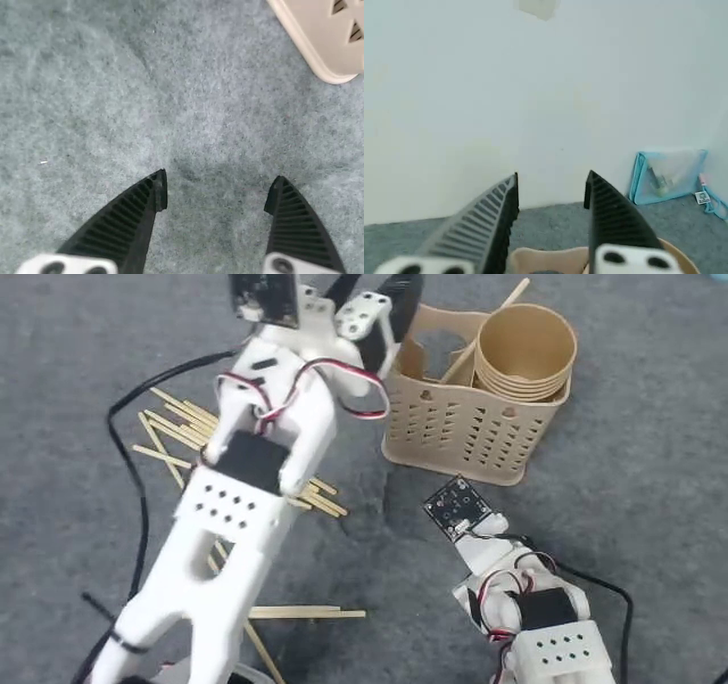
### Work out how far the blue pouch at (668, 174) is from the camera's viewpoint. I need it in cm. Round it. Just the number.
55

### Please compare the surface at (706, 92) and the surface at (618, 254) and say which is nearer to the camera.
surface at (618, 254)

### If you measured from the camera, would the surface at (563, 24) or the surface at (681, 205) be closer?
surface at (563, 24)

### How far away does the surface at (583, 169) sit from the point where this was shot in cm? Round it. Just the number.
49

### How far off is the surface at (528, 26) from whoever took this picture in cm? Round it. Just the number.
32

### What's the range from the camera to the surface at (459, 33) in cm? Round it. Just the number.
30

